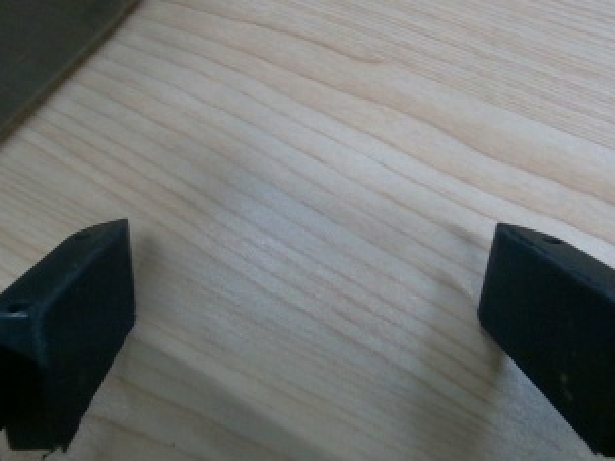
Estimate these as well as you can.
> From the camera, how far is point 532,445?
Approximately 0.094 meters.
> From the camera's point of view, is point 459,198 or point 480,433 farther away?
I'd go with point 459,198.
> Which is closer to the camera if you compare point 100,291 and point 591,137?
Point 100,291 is closest.
> Say the depth of point 421,139.
The depth is 0.128 meters.
> What depth does the camera see point 78,94 at?
Roughly 0.126 meters.
> distance from point 480,433 to point 100,291?
Somewhere around 0.080 meters.
